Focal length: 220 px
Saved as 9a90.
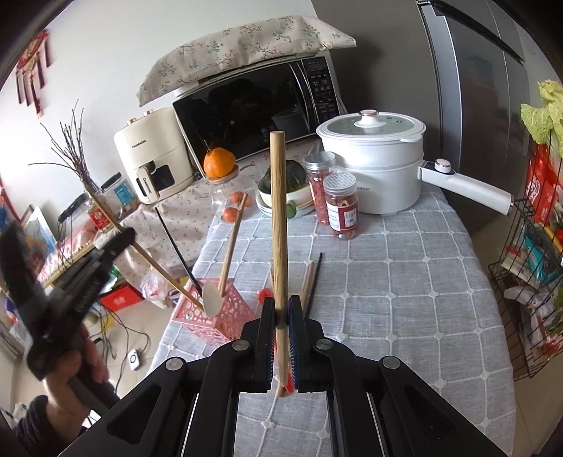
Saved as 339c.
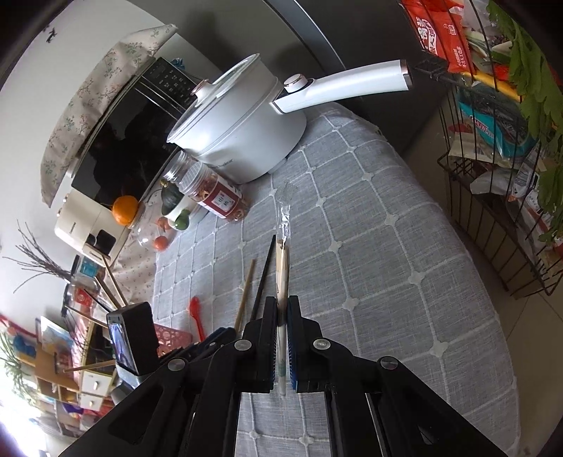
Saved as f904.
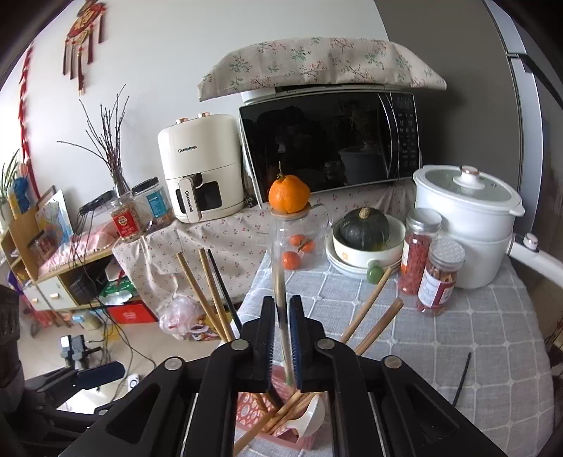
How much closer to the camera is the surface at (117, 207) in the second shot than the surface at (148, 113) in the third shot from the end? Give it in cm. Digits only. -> 8.4
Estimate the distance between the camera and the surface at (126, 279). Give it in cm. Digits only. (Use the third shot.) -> 65.1
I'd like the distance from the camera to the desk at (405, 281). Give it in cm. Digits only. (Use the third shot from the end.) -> 30.5
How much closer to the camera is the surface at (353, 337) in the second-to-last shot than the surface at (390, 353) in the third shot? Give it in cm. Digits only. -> 6.8
